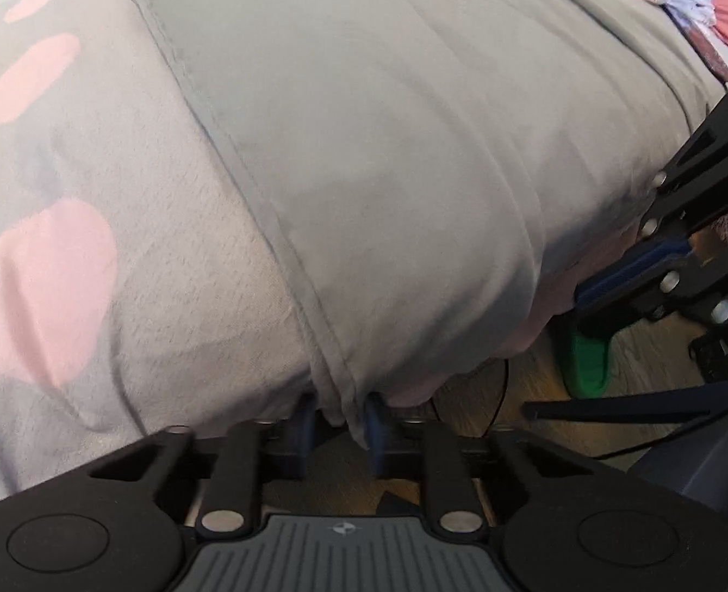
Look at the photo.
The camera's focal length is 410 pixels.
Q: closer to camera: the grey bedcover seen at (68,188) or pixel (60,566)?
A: pixel (60,566)
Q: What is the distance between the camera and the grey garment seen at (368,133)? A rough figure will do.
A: 6 in
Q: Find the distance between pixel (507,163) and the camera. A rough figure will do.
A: 7 in
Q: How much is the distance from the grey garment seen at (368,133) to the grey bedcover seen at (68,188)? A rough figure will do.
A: 5 in
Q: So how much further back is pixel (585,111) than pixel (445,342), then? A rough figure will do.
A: 1 in
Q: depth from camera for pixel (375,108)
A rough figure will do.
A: 7 in
